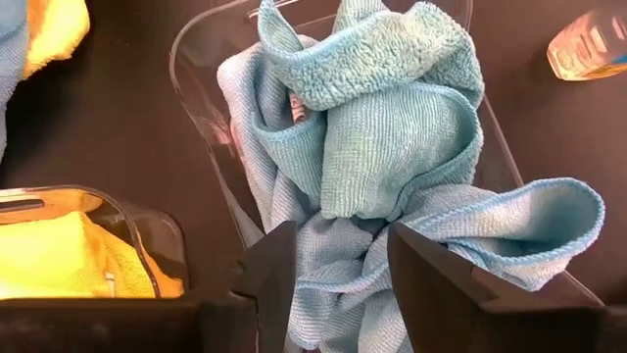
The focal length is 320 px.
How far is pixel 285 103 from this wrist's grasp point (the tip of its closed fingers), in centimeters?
7.7

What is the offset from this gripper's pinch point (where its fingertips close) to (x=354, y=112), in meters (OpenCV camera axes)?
(0.007, -0.047, 0.029)

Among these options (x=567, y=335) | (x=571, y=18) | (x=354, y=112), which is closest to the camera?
(x=567, y=335)

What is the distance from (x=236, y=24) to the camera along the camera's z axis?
10.66 inches

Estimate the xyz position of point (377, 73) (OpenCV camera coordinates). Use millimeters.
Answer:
(27, -45, 136)

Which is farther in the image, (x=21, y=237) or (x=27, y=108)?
(x=27, y=108)

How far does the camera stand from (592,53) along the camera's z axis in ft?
0.827

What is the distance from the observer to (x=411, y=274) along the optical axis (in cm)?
8.4

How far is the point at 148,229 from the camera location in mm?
246

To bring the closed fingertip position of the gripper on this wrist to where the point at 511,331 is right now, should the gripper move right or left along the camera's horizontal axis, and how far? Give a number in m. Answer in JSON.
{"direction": "right", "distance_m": 0.020}

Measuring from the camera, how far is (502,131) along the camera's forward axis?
287 millimetres

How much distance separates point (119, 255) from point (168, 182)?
6.3cm

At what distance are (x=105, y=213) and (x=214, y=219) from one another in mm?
81

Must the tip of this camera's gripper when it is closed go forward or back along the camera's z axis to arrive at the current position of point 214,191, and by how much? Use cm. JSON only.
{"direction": "forward", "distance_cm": 14.7}

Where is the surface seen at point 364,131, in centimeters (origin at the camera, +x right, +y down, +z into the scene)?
(2.2, -2.0, 13.7)

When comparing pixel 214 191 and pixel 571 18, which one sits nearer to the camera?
pixel 214 191

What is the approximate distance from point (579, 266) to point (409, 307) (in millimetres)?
289

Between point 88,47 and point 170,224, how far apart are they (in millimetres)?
159

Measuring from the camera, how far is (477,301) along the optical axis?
0.058 meters

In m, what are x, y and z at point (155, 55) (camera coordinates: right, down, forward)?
(-0.132, -0.101, 0.260)

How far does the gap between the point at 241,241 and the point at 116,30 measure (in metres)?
0.202

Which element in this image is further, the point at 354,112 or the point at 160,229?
the point at 160,229

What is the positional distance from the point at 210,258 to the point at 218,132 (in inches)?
3.99

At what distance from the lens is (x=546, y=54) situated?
11.82 inches

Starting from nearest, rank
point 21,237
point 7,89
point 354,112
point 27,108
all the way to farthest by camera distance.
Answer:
1. point 354,112
2. point 21,237
3. point 7,89
4. point 27,108

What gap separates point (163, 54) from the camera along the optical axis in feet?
0.857

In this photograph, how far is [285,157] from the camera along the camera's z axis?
5.89 inches
